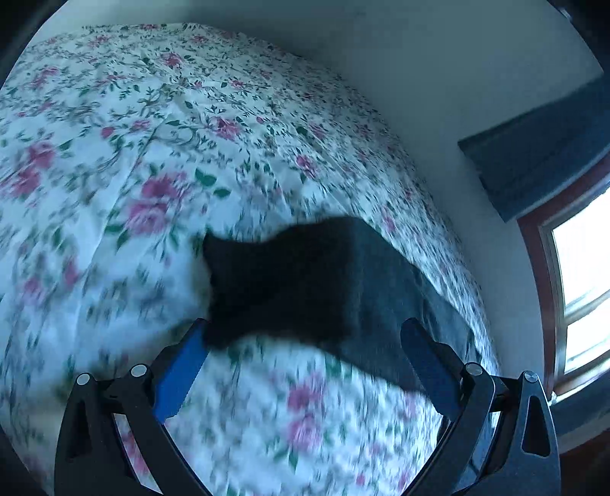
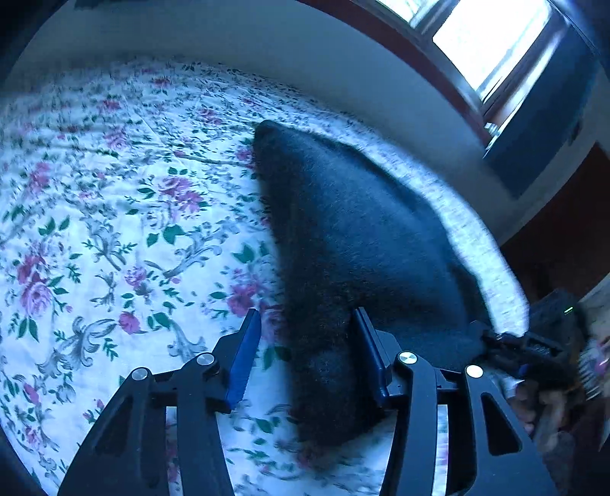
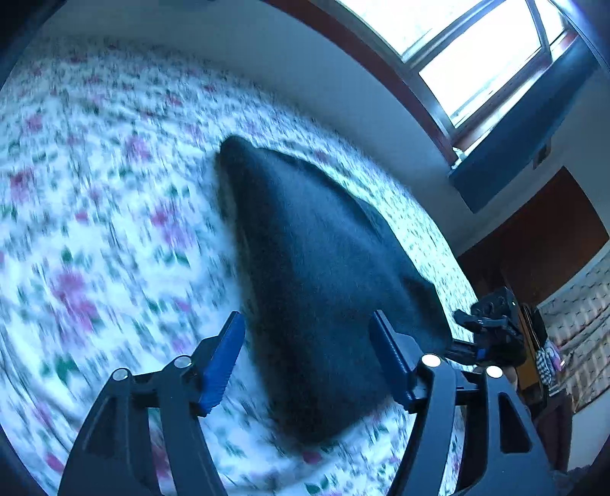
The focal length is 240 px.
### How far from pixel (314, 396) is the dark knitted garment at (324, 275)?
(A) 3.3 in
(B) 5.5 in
A

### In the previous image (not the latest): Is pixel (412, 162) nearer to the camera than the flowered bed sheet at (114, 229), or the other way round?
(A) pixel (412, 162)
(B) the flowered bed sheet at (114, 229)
B

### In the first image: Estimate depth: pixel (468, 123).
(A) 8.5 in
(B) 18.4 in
B

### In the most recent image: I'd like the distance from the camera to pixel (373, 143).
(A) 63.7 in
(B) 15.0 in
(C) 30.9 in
C

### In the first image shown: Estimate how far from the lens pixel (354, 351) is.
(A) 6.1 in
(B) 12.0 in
A

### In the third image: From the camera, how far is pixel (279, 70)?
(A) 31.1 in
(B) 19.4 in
B

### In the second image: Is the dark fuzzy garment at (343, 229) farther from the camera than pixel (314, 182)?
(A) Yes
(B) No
B

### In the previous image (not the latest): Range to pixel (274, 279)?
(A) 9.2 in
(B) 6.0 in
B

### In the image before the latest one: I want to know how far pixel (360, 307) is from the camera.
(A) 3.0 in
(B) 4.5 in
B

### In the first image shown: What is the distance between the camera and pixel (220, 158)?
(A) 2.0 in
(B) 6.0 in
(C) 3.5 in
B

